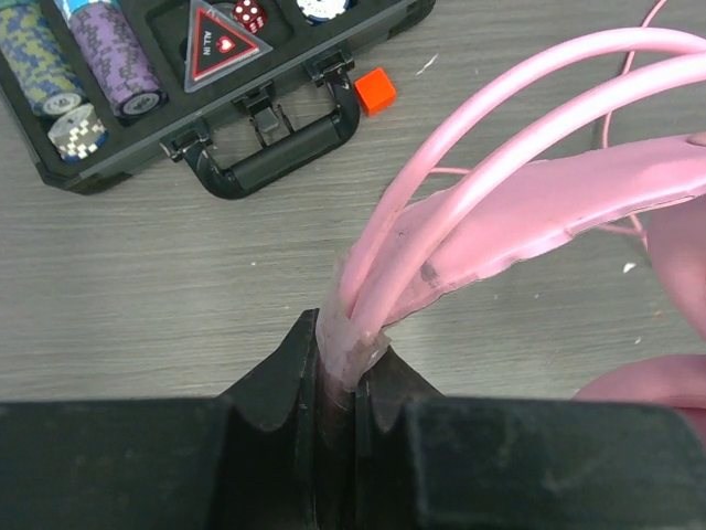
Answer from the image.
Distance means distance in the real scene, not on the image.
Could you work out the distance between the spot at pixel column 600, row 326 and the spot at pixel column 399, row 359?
361 mm
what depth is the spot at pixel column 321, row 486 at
96 mm
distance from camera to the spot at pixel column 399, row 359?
105 mm
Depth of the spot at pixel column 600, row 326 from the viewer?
405 mm
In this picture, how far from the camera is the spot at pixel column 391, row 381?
92 mm
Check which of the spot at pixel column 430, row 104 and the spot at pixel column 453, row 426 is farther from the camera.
The spot at pixel column 430, row 104
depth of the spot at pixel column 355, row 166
399 mm
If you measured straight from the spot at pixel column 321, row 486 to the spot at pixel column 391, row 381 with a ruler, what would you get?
26 mm
